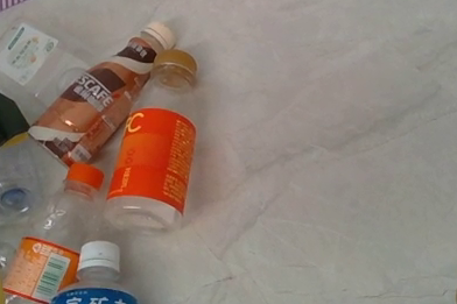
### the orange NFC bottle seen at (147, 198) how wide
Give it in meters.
0.054

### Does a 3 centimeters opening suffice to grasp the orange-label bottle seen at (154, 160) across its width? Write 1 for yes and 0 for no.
0

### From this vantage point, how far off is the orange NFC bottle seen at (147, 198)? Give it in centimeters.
31.9

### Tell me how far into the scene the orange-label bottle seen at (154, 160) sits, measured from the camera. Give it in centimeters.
33.5

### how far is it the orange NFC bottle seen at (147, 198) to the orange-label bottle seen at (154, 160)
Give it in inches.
1.2

